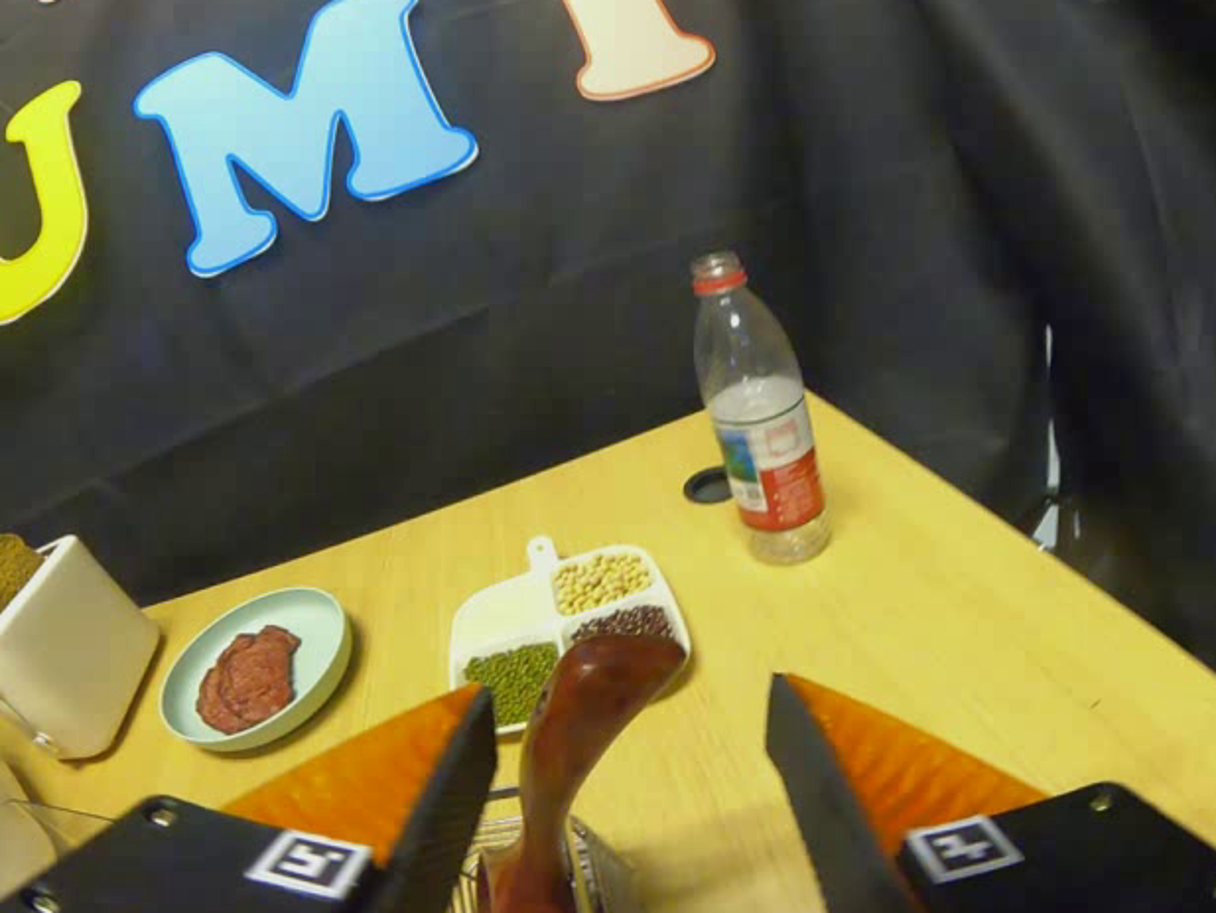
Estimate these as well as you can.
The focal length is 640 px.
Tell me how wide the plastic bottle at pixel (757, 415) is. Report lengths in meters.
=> about 0.057 meters
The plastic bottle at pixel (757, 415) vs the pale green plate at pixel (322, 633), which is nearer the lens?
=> the plastic bottle
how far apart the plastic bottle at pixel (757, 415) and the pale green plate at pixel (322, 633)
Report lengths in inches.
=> about 15.5 inches
